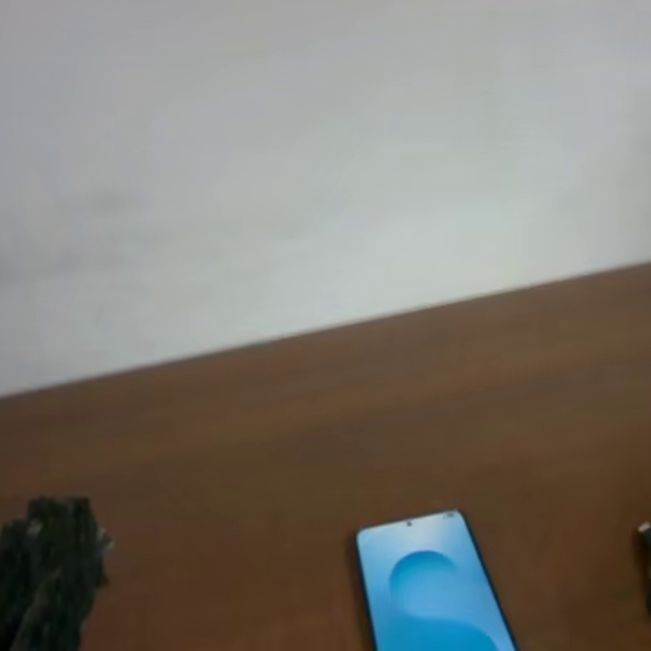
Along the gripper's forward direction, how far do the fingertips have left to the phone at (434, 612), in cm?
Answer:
Close to 15.9 centimeters.
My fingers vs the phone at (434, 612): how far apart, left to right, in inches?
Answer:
It's 1.1 inches to the right.
